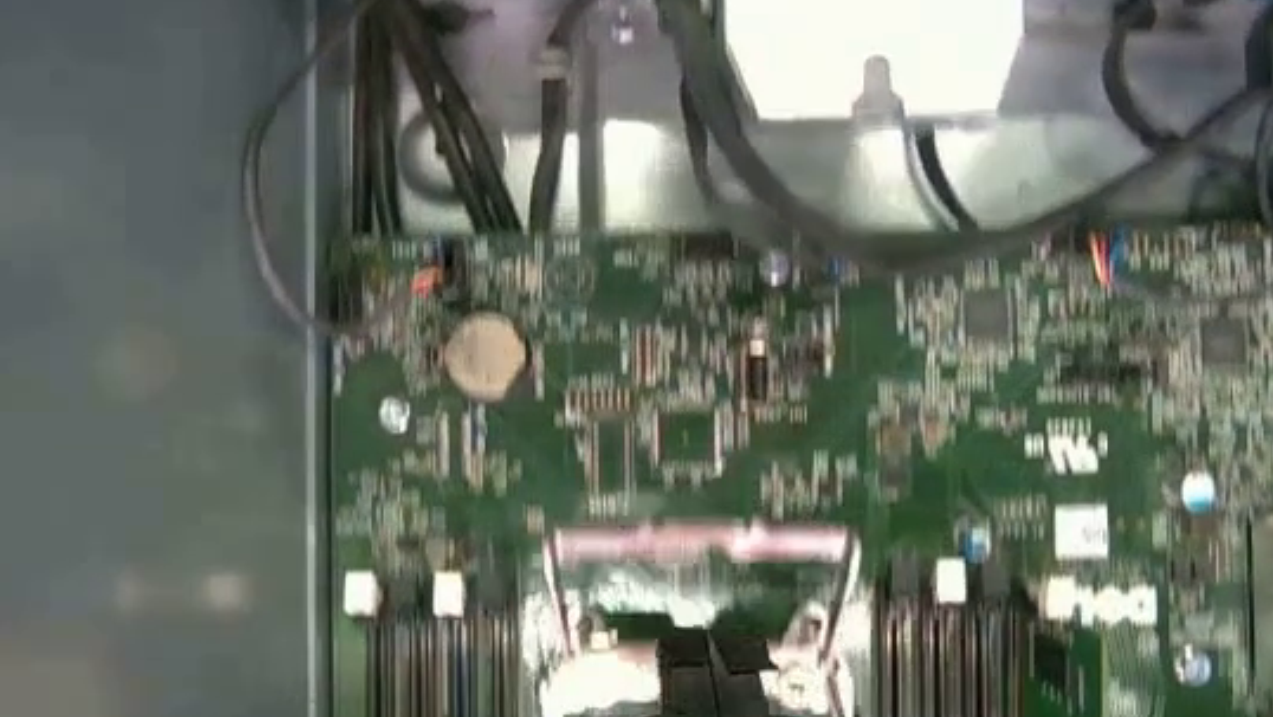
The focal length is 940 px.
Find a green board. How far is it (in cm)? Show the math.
Position in the image: (1047, 457)
Opposite edges: (334, 538), (1259, 538)
Apparent size = 1259 − 334 = 925 px
True size ≈ 22.7 cm
Distance from the camera = focal length × true size / apparent size = 940 × 22.7 / 925 = 23.1 cm
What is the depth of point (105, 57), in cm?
14.5
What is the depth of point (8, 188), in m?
0.12
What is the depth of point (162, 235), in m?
0.16
